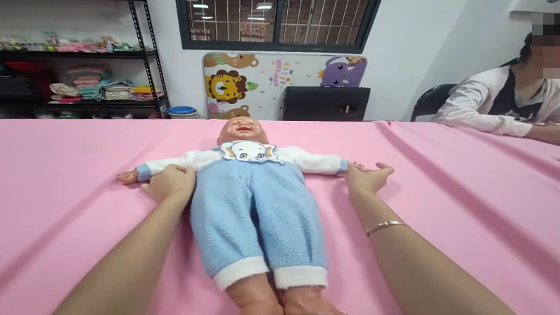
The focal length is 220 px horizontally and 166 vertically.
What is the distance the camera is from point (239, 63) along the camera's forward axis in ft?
6.44

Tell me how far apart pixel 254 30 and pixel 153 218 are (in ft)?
9.65

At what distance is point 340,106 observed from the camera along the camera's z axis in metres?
2.55

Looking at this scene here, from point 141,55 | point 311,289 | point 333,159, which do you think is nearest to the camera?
point 311,289

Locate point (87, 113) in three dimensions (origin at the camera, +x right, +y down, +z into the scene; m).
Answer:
(-1.917, -0.581, 1.985)

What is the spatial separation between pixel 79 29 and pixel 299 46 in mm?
1916

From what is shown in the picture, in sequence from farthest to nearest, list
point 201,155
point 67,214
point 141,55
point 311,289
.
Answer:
point 141,55 > point 201,155 > point 67,214 > point 311,289

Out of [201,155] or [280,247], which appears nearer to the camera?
[280,247]

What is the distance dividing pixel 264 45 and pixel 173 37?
796 millimetres

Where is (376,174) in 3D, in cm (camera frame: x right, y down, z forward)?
(16.6, 3.9, 42.4)

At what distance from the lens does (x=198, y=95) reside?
212.2 centimetres

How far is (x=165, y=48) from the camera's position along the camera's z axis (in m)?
1.84

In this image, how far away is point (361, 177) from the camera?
41.2 centimetres

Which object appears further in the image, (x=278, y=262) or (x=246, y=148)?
(x=246, y=148)

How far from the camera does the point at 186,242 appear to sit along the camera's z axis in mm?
287

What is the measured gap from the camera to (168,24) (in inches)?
69.04

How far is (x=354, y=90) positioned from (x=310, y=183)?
239.8 centimetres

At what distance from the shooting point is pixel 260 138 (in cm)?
47.4

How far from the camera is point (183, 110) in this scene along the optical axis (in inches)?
82.32

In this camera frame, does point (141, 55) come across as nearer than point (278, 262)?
No

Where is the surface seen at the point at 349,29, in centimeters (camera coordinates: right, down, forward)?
(64.5, -162.4, 227.1)

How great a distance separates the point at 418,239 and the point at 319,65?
2.42 meters

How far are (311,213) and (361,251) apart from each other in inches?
4.30
